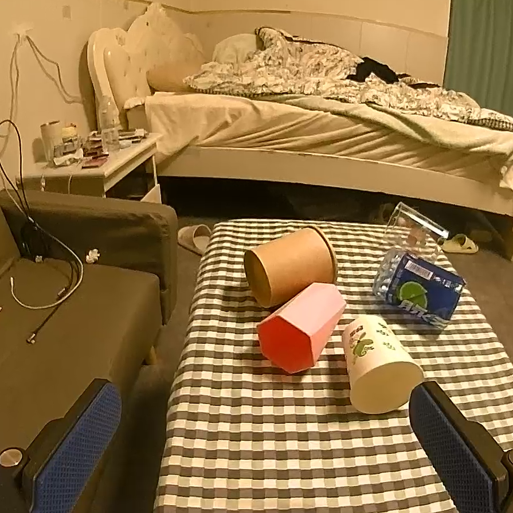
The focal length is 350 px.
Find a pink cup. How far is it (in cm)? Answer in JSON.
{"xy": [303, 327], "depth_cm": 32.4}
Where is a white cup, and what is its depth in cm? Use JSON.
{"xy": [379, 363], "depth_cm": 28.5}
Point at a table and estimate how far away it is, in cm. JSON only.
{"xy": [306, 509], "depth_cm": 23.9}
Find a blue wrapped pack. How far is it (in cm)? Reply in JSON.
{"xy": [419, 288], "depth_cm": 39.5}
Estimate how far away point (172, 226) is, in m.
0.824
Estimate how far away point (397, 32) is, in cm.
214.3
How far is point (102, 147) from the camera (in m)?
1.106
